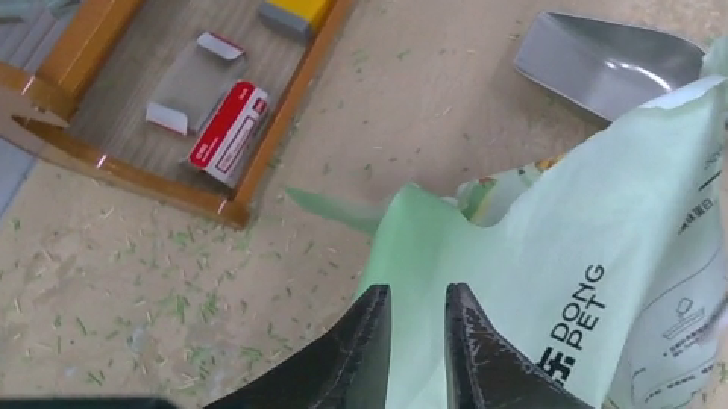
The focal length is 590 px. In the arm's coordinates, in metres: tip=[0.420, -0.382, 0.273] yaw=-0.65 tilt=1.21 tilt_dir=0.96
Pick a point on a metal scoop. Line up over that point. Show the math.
Metal scoop: pixel (610, 68)
Spot straight below the gripper: (468, 378)
Gap right in the image ≈ 0.108 m
Gap up in the image ≈ 0.218 m
Image right, in the arm's axes = (cos(yaw), sin(yaw)) = (cos(-0.65), sin(-0.65)) = (0.796, -0.605)
Image up, in the arm's axes = (-sin(yaw), cos(yaw)) = (0.605, 0.796)
Move = gap right · image right + gap up · image up = 0.108 · (0.796, -0.605) + 0.218 · (0.605, 0.796) = (0.218, 0.108) m
Target = tip + move = (0.420, -0.382) + (0.218, 0.108) = (0.638, -0.274) m
Length of the move = √(0.218² + 0.108²) = 0.243 m
Lined up to begin with (within 0.02 m)? 0.243 ≥ 0.02, so no
